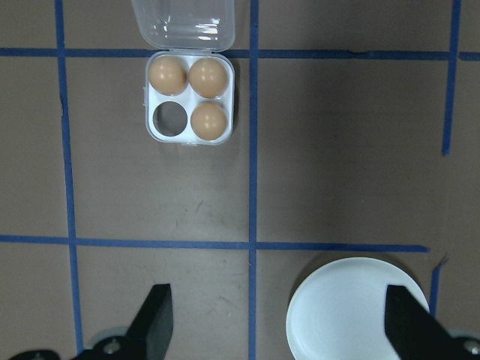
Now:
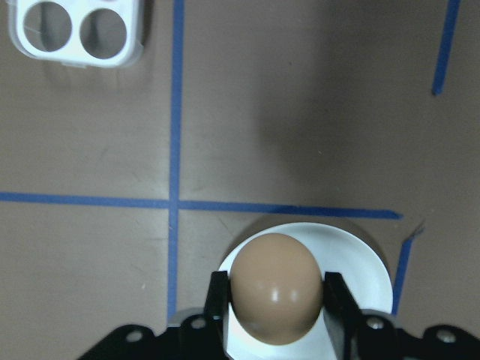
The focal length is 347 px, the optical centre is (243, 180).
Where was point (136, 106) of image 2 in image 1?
[225, 173]
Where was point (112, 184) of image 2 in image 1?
[205, 231]
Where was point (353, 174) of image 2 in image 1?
[390, 218]
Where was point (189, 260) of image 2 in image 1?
[263, 289]
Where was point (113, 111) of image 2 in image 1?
[208, 177]
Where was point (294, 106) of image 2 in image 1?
[343, 169]
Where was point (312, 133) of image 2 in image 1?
[357, 188]
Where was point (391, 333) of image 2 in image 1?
on the gripper
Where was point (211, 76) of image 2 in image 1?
[281, 149]
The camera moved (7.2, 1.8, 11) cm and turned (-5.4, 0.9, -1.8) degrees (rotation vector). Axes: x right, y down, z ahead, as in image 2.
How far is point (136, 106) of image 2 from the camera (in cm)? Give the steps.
Same point in image 1: (225, 173)
Lens distortion: small
With the camera's turn undone = (225, 173) rotated by (5.4, -0.9, 1.8) degrees = (220, 139)
Disparity in x = 220 − 136 = 84 px
Pixels from centre = 220 − 243 = -23 px
Depth = (focal length × move right − pixels from centre × move ahead) ÷ disparity = (347 × 7.2 − (-23) × 11) ÷ 84 = (2498.4 − (-253)) ÷ 84 = 2751.4 ÷ 84 = 32.8 cm
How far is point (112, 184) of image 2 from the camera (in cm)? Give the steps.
Same point in image 1: (205, 231)
Lens distortion: small
With the camera's turn undone = (205, 231) rotated by (5.4, -0.9, 1.8) degrees = (199, 197)
Disparity in x = 199 − 112 = 87 px
Pixels from centre = 199 − 243 = -44 px
Depth = (focal length × move right − pixels from centre × move ahead) ÷ disparity = (347 × 7.2 − (-44) × 11) ÷ 87 = (2498.4 − (-484)) ÷ 87 = 2982.4 ÷ 87 = 34.3 cm
